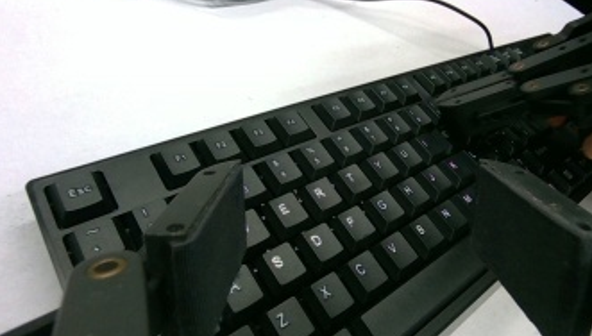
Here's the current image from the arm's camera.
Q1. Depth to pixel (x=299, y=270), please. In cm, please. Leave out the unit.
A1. 14.9

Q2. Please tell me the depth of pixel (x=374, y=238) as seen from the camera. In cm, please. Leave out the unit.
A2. 16.9

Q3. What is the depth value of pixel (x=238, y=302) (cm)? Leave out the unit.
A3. 13.7

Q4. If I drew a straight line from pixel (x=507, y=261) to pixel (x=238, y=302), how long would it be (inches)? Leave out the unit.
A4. 3.5

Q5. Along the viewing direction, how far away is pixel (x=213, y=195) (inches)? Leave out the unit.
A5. 3.3

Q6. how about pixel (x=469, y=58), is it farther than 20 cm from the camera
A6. Yes.

